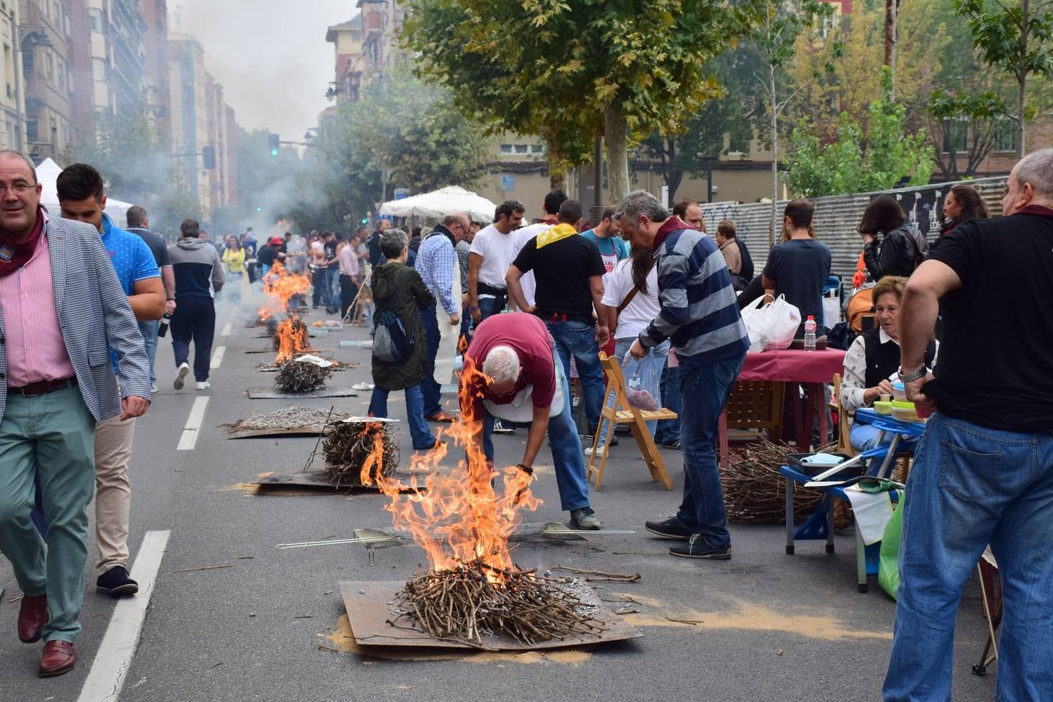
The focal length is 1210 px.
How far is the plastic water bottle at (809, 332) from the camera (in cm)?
904.7
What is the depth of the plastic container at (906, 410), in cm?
607.8
